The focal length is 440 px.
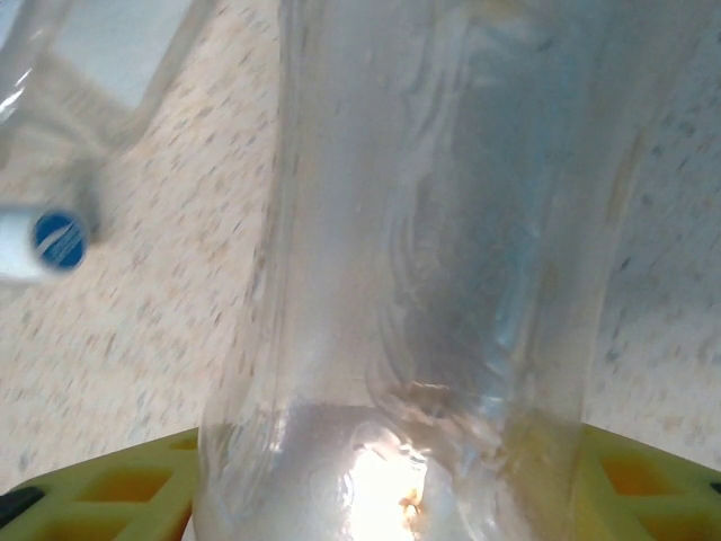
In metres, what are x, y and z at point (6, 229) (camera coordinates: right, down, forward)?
(-0.134, -0.017, 0.164)

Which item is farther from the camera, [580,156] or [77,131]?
[77,131]

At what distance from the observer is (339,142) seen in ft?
0.513

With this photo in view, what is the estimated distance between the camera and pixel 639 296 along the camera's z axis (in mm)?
131

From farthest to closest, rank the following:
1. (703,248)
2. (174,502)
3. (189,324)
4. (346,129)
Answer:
(189,324)
(346,129)
(703,248)
(174,502)

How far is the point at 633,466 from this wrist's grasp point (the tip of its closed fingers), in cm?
4.8

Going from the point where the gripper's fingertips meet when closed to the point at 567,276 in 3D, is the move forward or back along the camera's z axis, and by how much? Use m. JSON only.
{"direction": "forward", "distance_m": 0.045}

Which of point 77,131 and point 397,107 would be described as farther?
point 77,131

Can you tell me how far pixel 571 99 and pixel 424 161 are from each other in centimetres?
4.9

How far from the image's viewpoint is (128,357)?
19.4cm

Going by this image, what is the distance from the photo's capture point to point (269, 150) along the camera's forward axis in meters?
0.170

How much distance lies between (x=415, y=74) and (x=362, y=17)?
0.099 ft

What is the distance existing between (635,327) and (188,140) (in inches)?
6.99

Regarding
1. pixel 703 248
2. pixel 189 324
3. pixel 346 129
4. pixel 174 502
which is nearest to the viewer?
pixel 174 502

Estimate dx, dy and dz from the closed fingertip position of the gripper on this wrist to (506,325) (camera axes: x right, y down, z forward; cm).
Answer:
(4.4, -1.9, 4.7)

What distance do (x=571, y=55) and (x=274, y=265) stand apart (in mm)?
123

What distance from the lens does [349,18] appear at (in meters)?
0.154

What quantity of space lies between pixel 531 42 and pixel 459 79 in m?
0.024

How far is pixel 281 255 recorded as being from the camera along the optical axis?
0.168 metres

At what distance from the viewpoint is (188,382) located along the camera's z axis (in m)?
0.184

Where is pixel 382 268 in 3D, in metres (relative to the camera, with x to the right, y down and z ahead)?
(0.007, -0.002, 0.147)

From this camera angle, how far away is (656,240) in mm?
129

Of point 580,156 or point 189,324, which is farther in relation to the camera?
point 189,324

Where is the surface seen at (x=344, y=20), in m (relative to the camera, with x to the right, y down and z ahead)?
(-0.006, -0.090, 0.155)

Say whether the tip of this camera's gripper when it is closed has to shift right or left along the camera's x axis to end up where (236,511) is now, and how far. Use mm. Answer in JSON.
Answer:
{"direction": "left", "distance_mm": 18}

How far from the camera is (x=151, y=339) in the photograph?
0.190m

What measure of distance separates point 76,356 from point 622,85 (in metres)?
0.244
